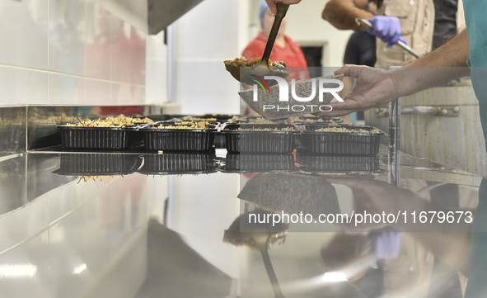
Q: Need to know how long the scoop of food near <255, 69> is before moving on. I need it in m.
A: About 0.10 m
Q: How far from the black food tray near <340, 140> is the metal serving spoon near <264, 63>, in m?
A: About 0.19 m
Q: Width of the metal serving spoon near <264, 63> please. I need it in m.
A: About 0.10 m
